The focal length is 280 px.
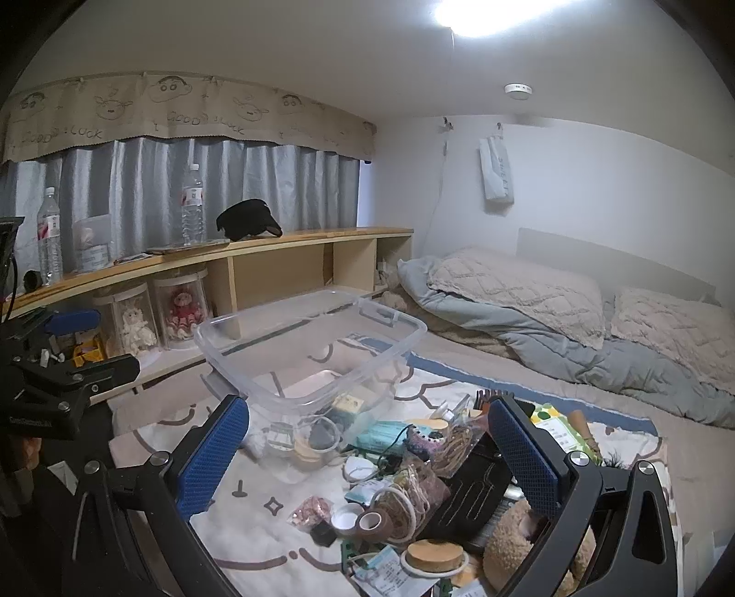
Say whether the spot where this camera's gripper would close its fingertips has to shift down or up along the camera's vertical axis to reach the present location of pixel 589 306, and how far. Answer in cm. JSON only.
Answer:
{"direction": "up", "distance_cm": 7.0}

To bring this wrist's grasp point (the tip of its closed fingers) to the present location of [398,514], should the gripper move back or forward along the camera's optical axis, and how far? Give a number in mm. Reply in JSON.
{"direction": "forward", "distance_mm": 165}

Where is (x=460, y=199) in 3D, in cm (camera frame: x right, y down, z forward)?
(44.8, -57.6, 127.0)

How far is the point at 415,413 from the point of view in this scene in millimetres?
588

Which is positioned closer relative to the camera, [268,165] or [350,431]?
[350,431]

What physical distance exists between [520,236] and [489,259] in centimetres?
29.4

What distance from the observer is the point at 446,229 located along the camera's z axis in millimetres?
1362

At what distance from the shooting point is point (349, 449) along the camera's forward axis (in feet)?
1.568

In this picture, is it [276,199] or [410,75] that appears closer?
[410,75]

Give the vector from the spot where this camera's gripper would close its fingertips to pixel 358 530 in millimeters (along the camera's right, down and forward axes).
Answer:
(-16, 228, 149)

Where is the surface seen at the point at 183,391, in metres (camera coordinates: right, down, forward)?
(-0.446, 0.180, 0.558)

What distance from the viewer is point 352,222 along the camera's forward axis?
59.77 inches

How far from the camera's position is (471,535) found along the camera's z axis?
253 millimetres

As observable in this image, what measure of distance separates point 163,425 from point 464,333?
35.93 inches

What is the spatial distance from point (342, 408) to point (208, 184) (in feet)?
2.950

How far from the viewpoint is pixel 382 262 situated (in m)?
1.573

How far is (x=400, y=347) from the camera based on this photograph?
0.457 metres

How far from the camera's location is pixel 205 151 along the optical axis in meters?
0.770

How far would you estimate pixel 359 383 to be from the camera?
367 millimetres

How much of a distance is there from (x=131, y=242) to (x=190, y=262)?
1.046ft

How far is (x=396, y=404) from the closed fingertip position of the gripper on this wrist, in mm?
523

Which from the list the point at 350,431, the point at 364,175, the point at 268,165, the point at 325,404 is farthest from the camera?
the point at 364,175

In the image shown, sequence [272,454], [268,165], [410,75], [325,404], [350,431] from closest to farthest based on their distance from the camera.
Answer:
1. [325,404]
2. [272,454]
3. [350,431]
4. [410,75]
5. [268,165]

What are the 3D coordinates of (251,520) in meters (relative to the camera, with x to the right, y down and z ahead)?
(-0.165, 0.284, 0.295)

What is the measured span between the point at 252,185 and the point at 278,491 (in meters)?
1.070

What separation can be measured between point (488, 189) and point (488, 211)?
0.138m
